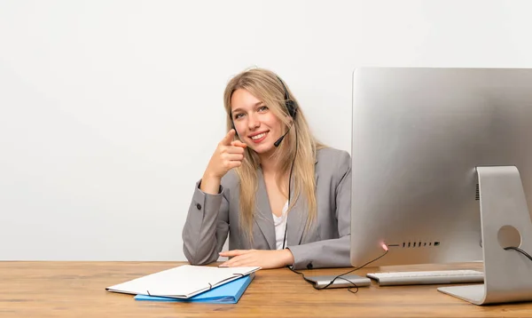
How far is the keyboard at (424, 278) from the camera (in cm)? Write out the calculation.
Opposite edges: (371, 279), (483, 275)
True size ≈ 27.9 cm
Size in the image = sqrt((483 - 371)^2 + (279 - 275)^2) = 112 px
Focal length ≈ 500 px
Depth = focal length * true size / size in the image = 500 * 27.9 / 112 = 124.6 cm
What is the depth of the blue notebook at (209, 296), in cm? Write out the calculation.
Opposite edges: (134, 299), (254, 276)
True size ≈ 25.6 cm
Size in the image = sqrt((254 - 134)^2 + (299 - 276)^2) = 122 px
Depth = focal length * true size / size in the image = 500 * 25.6 / 122 = 104.9 cm
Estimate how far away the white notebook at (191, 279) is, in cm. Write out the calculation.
Opposite edges: (106, 289), (258, 267)
True size ≈ 36.0 cm
Size in the image = sqrt((258 - 106)^2 + (289 - 267)^2) = 154 px
Depth = focal length * true size / size in the image = 500 * 36.0 / 154 = 116.9 cm
